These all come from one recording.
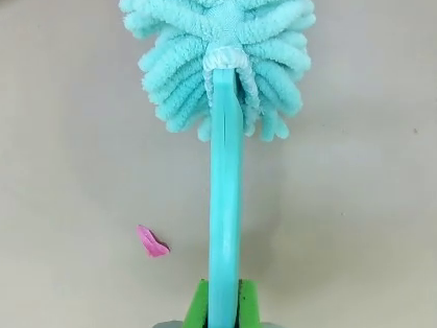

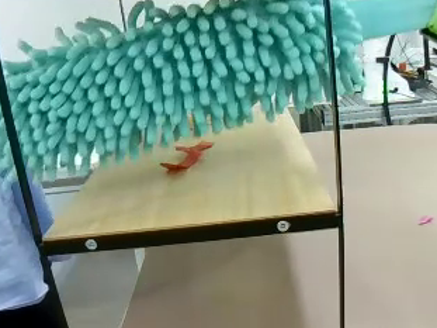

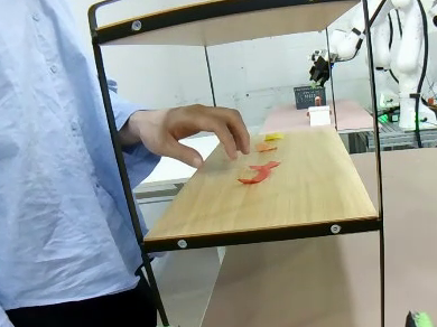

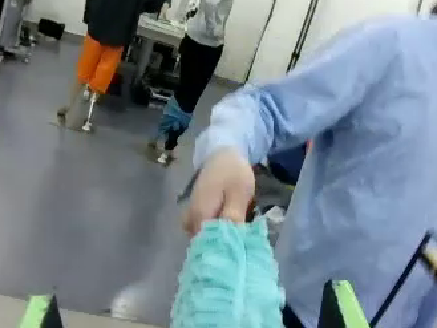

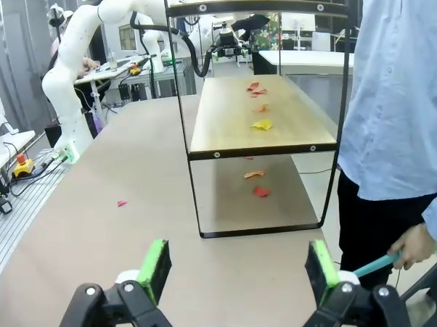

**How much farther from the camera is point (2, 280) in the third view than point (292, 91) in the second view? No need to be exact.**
82 mm.

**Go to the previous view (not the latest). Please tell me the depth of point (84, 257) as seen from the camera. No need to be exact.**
Approx. 2401 mm.

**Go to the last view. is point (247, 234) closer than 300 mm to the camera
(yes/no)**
No.

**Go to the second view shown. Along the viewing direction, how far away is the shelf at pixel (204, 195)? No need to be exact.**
Approx. 375 mm.

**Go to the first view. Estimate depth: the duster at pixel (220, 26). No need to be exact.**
Approx. 129 mm.

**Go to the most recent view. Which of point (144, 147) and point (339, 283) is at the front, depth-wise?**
Point (339, 283).

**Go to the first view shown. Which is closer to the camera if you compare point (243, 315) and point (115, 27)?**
Point (243, 315).

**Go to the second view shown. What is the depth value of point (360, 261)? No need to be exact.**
Approx. 573 mm.

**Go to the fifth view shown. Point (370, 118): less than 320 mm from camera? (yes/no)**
No.

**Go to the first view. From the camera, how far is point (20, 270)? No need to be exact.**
Approx. 252 mm.

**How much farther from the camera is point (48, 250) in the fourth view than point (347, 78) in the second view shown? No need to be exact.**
1989 mm.

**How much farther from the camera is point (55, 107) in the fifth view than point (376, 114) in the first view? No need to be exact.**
632 mm.

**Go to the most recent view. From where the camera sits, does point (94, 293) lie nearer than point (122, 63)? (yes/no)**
Yes.

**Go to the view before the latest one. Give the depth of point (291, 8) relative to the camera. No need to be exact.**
Approx. 4422 mm.

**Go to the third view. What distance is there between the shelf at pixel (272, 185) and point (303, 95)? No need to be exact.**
Approx. 2268 mm.

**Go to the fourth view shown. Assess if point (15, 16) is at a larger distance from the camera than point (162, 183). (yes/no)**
Yes.

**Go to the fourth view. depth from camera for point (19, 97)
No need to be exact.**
Approx. 4056 mm.

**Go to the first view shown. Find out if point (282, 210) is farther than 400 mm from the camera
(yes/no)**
No.

